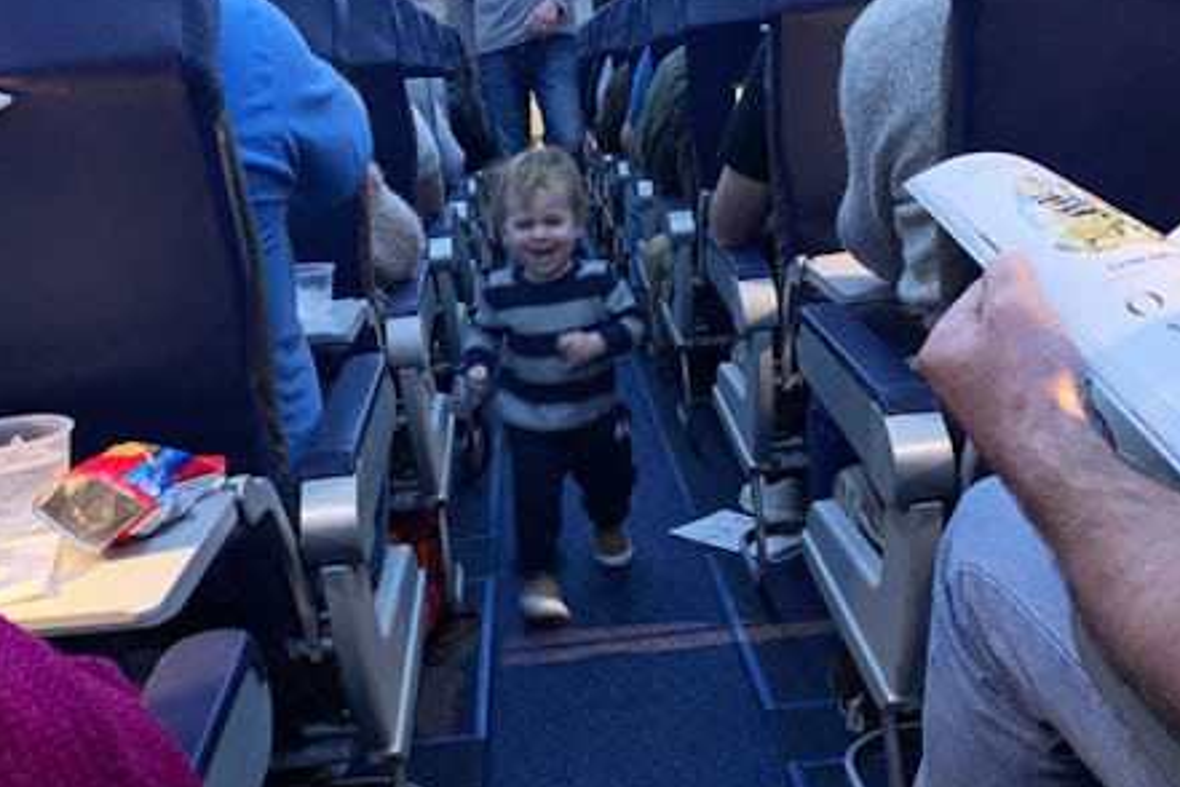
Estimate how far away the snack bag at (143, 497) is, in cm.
106.8
